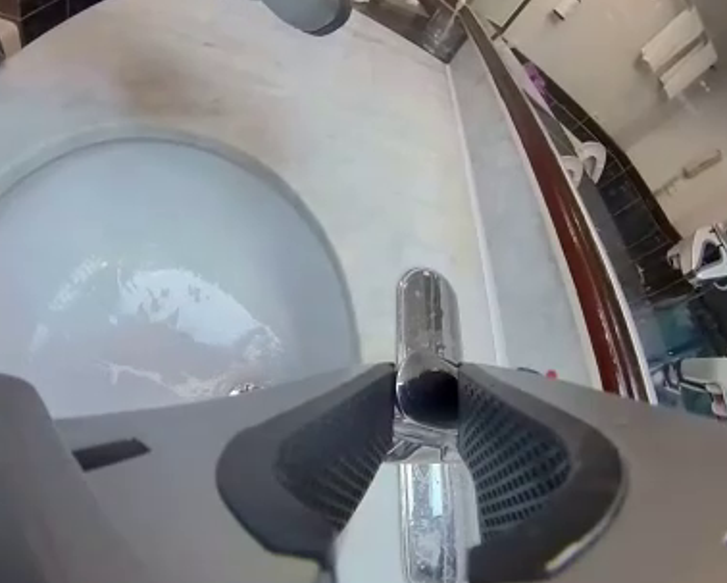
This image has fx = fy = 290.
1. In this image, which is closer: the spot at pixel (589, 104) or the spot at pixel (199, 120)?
The spot at pixel (199, 120).
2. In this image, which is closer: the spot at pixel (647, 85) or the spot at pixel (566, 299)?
The spot at pixel (566, 299).
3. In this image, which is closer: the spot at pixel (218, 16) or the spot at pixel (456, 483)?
The spot at pixel (456, 483).
